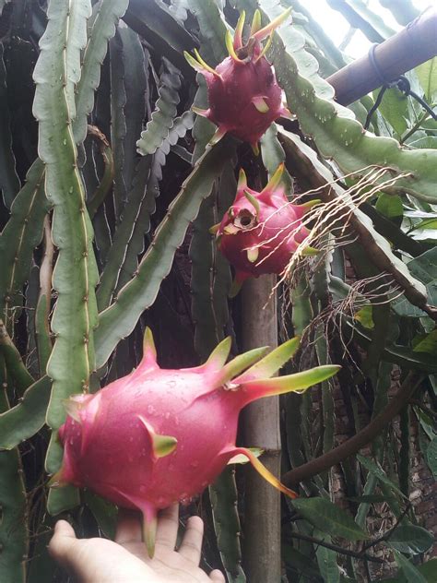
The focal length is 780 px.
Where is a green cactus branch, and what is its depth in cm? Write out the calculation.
Pixel: (159, 254)
Edge pixels: (98, 366), (227, 139)
Size in the image = √((227 − 98)² + (366 − 139)²) = 261 px
True size ≈ 23.6 cm
Depth = focal length × true size ÷ size in the image = 780 × 23.6 ÷ 261 = 70.5 cm
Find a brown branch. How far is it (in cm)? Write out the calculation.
Pixel: (358, 438)
Edge pixels: (288, 486), (420, 379)
Size in the image = √((420 − 288)² + (486 − 379)²) = 170 px
True size ≈ 20.9 cm
Depth = focal length × true size ÷ size in the image = 780 × 20.9 ÷ 170 = 95.9 cm
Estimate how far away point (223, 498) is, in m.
0.765
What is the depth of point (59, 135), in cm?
65.1
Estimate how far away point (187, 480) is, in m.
0.546
